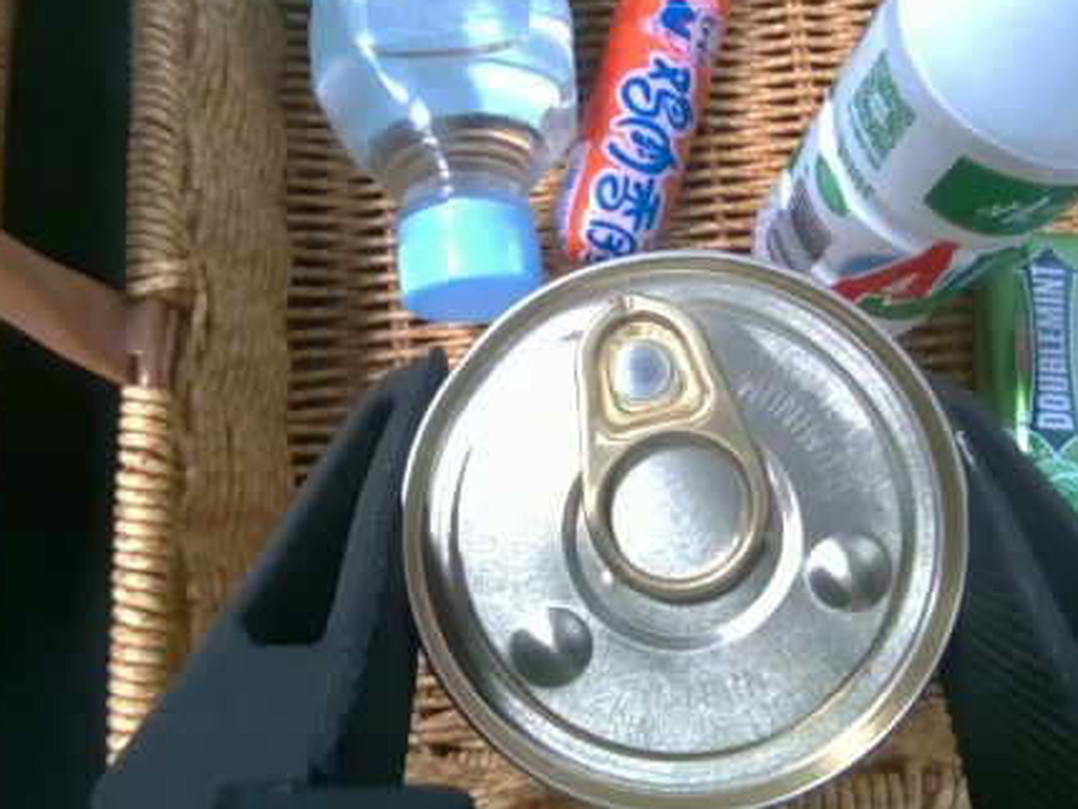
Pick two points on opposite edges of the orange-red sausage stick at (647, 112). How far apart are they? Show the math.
Actual size ≈ 2.6 cm
Edges: (594, 97), (695, 127)
Size in the image = √((695 − 594)² + (127 − 97)²) = 105 px
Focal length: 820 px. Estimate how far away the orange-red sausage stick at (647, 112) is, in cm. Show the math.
Distance from the camera = focal length × actual size ÷ size in the image = 820 × 2.6 ÷ 105 = 20.3 cm
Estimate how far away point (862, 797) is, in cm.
13.7
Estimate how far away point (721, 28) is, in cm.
21.5
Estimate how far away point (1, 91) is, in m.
0.221
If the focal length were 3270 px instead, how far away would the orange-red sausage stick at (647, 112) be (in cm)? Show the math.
Distance from the camera = focal length × actual size ÷ size in the image = 3270 × 2.6 ÷ 105 = 81.0 cm
